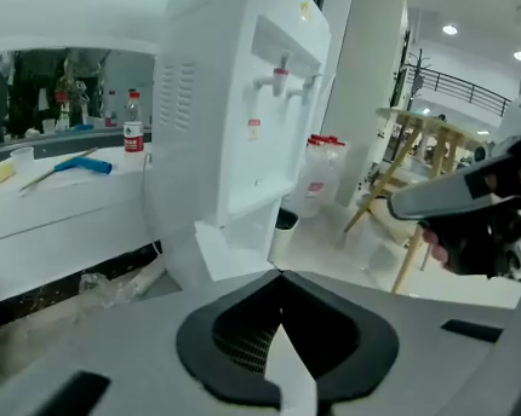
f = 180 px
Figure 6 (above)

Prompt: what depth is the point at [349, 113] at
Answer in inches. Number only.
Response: 45.0

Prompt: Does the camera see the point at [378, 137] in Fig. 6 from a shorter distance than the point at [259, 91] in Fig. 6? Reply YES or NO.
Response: NO.

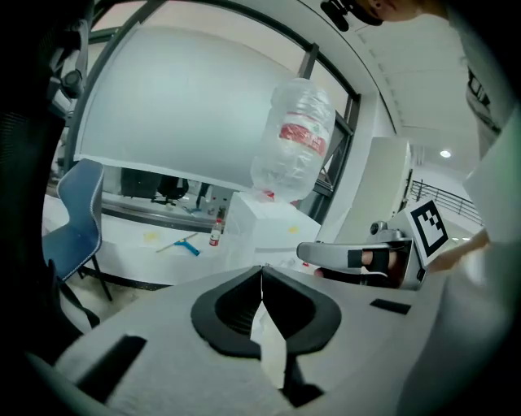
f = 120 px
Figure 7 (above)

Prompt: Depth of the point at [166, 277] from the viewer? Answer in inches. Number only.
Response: 24.7

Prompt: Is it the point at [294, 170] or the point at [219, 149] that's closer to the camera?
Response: point at [294, 170]

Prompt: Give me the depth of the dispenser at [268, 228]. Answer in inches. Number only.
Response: 13.5

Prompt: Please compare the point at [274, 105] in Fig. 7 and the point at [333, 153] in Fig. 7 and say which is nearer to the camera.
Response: point at [274, 105] in Fig. 7

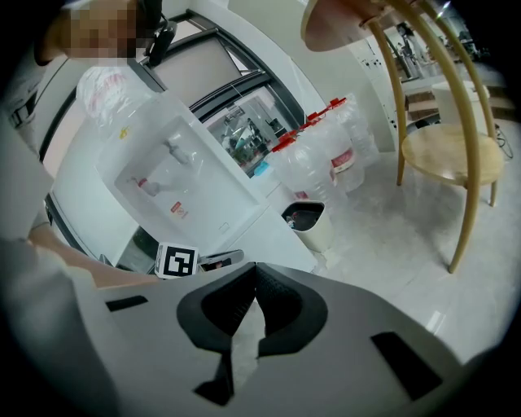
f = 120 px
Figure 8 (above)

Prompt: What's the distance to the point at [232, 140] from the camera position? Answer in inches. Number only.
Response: 42.8

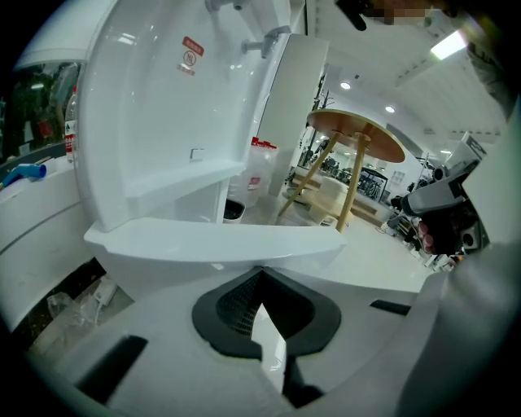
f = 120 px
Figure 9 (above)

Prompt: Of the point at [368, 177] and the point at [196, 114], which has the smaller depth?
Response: point at [196, 114]

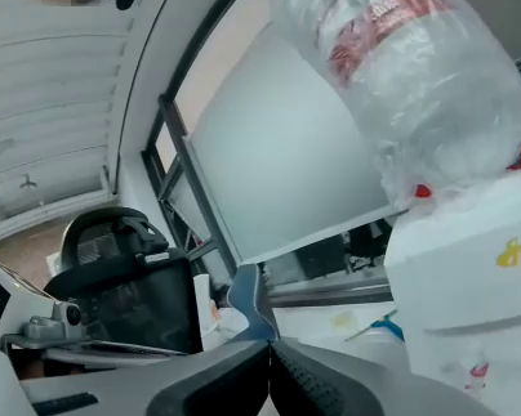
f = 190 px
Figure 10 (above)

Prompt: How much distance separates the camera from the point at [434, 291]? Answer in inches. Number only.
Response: 5.9

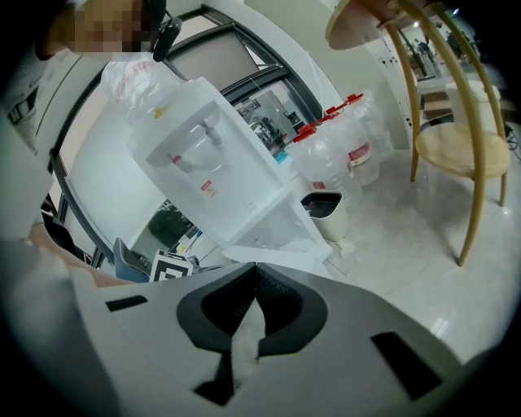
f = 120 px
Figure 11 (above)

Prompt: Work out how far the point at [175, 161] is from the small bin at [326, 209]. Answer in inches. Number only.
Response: 25.1

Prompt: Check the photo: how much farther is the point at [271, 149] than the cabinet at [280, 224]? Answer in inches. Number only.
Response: 26.8

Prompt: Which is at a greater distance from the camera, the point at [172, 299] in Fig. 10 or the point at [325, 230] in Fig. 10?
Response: point at [325, 230] in Fig. 10

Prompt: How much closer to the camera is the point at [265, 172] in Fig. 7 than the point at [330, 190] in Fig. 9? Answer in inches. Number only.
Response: 21.3

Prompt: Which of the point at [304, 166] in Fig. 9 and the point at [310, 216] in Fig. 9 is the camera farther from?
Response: point at [304, 166] in Fig. 9

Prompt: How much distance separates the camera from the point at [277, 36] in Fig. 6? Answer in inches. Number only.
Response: 8.7

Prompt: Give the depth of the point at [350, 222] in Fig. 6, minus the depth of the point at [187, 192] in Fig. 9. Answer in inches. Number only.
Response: 35.7

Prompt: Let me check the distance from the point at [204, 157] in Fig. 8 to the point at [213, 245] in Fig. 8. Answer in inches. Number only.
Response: 9.7

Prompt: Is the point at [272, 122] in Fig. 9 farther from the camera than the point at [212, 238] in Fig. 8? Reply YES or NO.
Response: YES.

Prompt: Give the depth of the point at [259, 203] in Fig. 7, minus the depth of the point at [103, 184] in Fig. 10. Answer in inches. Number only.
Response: -87.9

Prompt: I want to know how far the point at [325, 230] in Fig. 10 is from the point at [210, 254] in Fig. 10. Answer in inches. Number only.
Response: 60.5

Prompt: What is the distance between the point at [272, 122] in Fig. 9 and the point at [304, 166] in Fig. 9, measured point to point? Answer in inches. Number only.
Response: 72.9

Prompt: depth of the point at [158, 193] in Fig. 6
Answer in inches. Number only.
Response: 17.3

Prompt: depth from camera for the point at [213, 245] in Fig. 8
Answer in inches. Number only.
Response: 13.4

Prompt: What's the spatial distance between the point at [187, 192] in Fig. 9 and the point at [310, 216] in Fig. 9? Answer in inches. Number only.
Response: 45.7

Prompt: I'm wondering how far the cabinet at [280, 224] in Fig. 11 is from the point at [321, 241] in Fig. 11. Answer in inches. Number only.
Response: 8.2

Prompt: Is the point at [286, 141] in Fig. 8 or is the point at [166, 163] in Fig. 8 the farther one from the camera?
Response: point at [286, 141] in Fig. 8

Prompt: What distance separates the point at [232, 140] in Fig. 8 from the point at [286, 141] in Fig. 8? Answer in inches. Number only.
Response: 30.9

